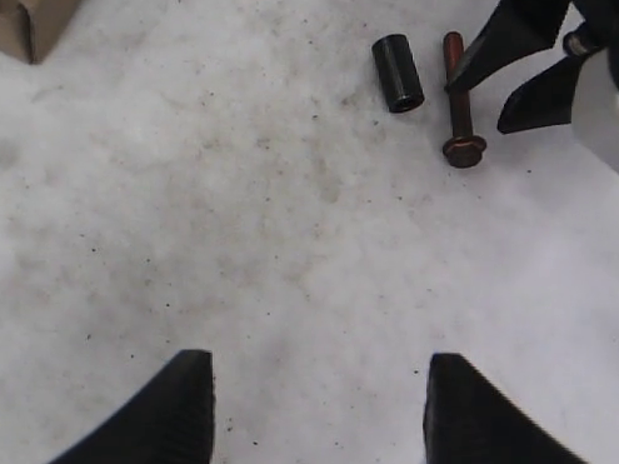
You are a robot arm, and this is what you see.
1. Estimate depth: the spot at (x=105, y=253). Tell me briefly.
Somewhere near 24.5 cm.
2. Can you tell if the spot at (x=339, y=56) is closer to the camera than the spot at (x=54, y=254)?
No
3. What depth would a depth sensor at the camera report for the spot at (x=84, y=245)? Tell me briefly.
Looks like 24.3 cm.
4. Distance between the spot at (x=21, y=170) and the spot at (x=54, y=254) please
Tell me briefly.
3.6 cm
